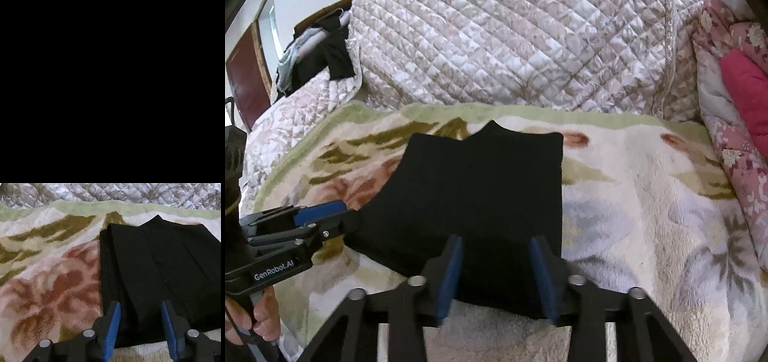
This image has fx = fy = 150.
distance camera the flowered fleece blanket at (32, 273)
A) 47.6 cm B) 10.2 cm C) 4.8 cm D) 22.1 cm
D) 22.1 cm

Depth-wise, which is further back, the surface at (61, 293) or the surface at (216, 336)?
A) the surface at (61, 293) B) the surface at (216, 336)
A) the surface at (61, 293)

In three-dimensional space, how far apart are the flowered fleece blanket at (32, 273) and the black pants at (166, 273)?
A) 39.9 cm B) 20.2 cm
B) 20.2 cm

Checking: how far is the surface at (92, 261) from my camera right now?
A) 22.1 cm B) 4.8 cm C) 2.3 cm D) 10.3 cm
A) 22.1 cm

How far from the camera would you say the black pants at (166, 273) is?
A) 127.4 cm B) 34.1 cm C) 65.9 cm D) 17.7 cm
D) 17.7 cm

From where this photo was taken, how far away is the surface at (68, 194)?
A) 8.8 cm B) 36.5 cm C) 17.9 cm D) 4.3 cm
B) 36.5 cm

